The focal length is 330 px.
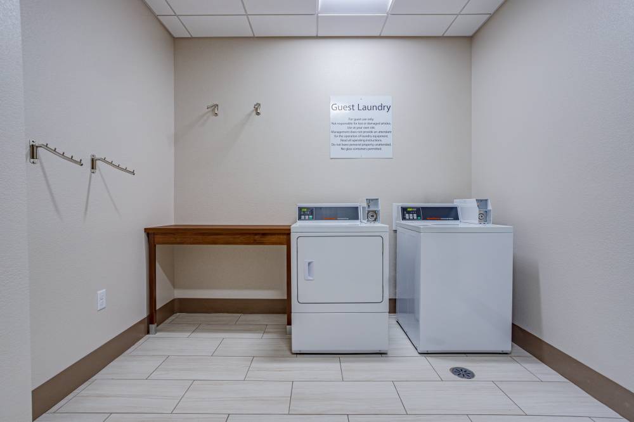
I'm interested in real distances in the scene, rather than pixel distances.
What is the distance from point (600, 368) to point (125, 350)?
2.68 m

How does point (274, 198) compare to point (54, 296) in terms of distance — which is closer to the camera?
point (54, 296)

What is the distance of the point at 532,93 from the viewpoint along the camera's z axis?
82.1 inches

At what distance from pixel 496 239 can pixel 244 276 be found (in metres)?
2.01

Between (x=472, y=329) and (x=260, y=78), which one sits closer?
(x=472, y=329)

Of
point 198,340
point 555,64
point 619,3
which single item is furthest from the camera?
point 198,340

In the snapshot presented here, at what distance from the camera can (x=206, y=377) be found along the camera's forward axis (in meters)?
1.82

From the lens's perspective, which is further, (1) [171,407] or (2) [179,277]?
(2) [179,277]

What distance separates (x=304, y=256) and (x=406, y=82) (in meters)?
1.84

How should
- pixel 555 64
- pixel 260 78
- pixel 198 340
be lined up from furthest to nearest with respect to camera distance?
pixel 260 78 → pixel 198 340 → pixel 555 64

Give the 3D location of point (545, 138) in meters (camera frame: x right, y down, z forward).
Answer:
(1.37, -0.44, 1.98)

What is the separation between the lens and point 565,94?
71.5 inches

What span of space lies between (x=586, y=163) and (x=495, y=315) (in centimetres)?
100

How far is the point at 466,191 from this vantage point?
2906mm

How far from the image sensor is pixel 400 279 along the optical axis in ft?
8.63

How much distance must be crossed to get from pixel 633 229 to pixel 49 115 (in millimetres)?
2682

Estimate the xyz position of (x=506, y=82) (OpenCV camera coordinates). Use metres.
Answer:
(1.36, -0.92, 2.36)

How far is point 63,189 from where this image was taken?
1.62 m

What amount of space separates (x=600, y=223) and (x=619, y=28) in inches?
35.5

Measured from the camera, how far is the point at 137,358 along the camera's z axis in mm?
2043

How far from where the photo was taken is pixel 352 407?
1550mm

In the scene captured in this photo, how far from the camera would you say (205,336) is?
94.3 inches

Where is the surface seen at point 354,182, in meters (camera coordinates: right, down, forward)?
(0.33, -0.25, 2.88)
